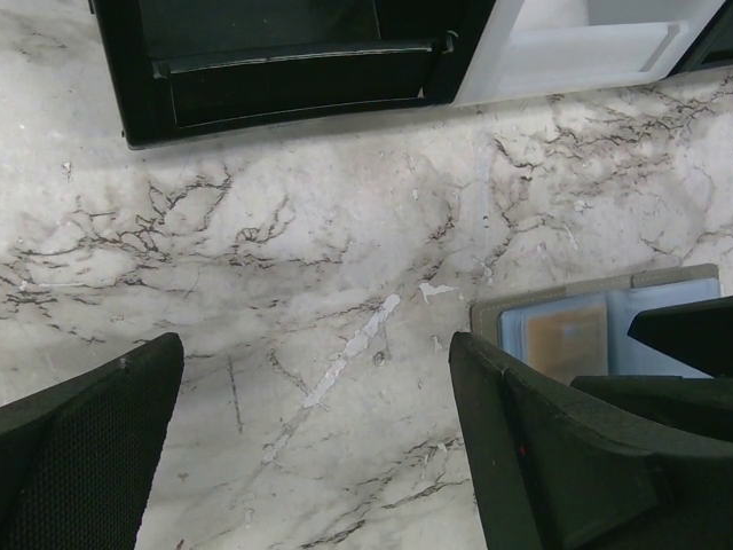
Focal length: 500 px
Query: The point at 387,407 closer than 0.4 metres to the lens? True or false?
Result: true
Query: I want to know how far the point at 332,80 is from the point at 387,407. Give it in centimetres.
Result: 14.0
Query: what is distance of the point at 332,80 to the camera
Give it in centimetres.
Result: 16.4
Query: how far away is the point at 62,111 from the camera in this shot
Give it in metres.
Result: 0.166
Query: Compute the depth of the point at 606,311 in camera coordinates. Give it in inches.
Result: 10.5
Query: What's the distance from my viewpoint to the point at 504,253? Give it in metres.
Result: 0.248
